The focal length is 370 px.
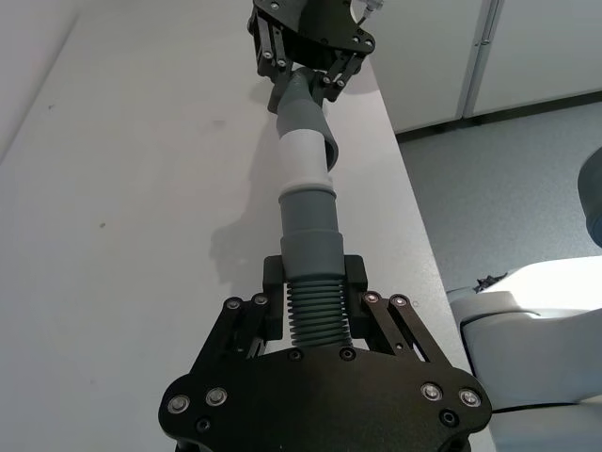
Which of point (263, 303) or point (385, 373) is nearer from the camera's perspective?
point (385, 373)

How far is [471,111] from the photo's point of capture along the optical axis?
1.411 meters

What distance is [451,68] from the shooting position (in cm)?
124.6

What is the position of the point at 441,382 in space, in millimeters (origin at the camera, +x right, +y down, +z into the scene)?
(44, 48, 115)

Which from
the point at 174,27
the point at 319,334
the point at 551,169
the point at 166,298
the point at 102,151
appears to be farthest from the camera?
the point at 551,169

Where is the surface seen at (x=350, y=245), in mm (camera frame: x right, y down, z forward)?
(45, 16, 337)

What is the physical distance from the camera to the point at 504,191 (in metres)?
1.290

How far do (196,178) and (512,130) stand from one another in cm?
150.3

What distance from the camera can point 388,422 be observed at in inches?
4.03

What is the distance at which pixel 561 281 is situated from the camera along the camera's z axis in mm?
723

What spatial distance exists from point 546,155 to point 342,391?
63.50 inches

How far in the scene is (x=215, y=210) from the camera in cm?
37.8

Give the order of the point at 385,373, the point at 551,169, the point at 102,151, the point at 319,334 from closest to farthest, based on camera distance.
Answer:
the point at 385,373 < the point at 319,334 < the point at 102,151 < the point at 551,169

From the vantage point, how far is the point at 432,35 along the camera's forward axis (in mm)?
1143

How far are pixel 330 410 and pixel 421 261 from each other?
23.4 centimetres

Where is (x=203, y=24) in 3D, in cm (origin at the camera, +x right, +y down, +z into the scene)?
(-17.7, -37.1, 67.4)

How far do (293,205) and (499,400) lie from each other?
0.579 meters

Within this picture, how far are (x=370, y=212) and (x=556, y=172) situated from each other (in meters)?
1.318

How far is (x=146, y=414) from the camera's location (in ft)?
0.820

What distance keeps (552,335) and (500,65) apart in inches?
40.77

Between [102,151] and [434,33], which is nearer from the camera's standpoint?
[102,151]

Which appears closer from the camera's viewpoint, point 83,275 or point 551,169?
point 83,275

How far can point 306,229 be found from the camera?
172 mm
